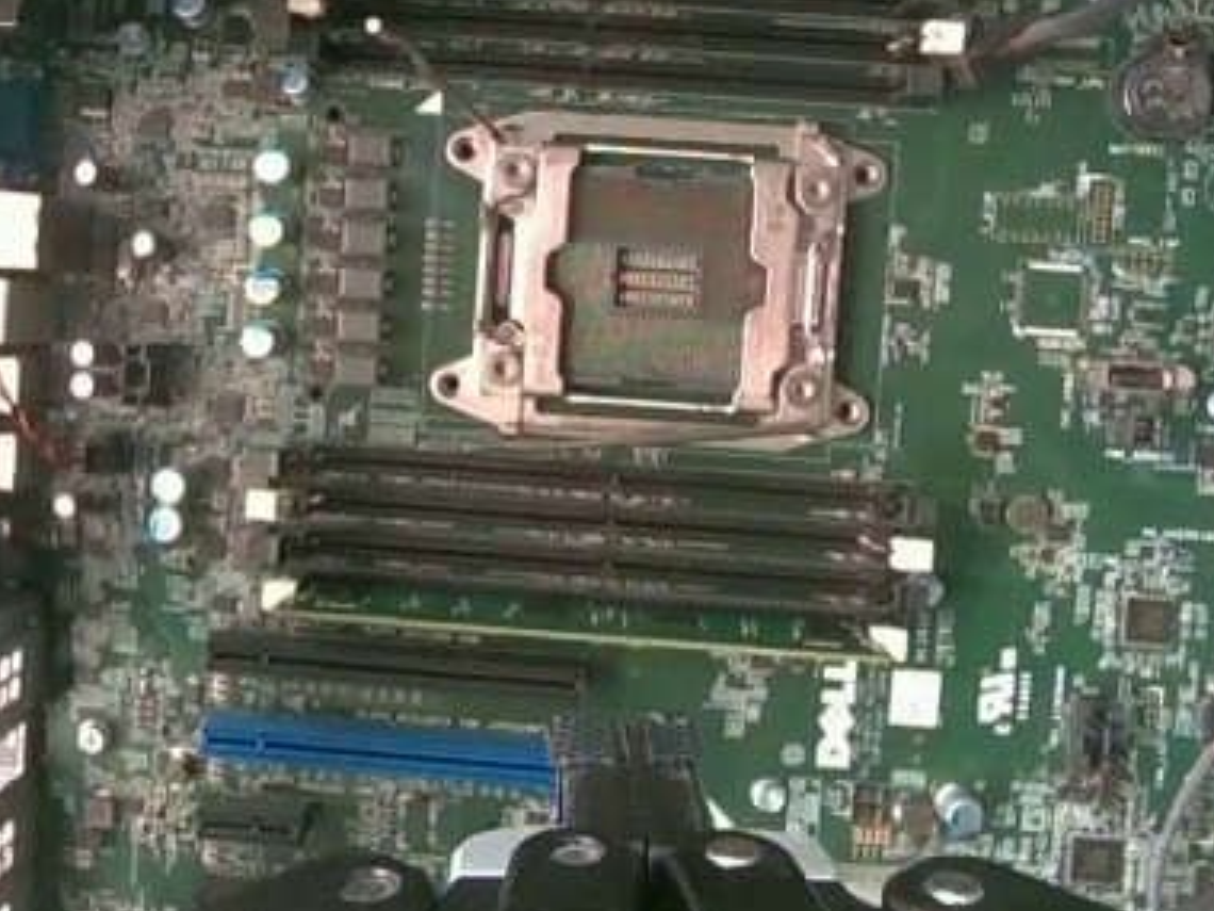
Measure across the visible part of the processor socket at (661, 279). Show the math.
True size ≈ 8.3 cm
Endpoints: (480, 269), (834, 290)
Apparent size = √((834 − 480)² + (290 − 269)²) = 355 px
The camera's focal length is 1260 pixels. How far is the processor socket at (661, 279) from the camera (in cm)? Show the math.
Distance = focal length × true size / apparent size = 1260 × 8.3 / 355 = 29.5 cm
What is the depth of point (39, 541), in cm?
30.8
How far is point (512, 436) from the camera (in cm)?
30.2
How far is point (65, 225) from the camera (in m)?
0.29
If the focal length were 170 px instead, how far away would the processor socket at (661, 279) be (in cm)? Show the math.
Distance = focal length × true size / apparent size = 170 × 8.3 / 355 = 4.0 cm
